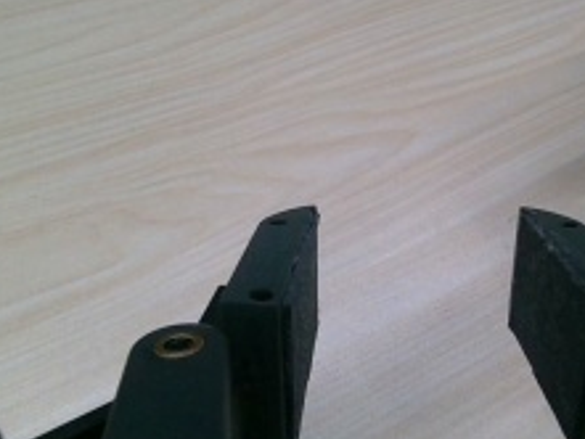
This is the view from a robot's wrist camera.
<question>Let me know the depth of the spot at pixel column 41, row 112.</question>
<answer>about 10.1 inches</answer>
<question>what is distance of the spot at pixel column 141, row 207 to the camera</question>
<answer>about 8.6 inches</answer>
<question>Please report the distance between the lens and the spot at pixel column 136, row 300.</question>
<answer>about 7.6 inches</answer>
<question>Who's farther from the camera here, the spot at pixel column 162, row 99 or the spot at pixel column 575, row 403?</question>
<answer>the spot at pixel column 162, row 99</answer>
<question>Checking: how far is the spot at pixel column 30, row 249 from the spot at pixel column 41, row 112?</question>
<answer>about 2.9 inches</answer>
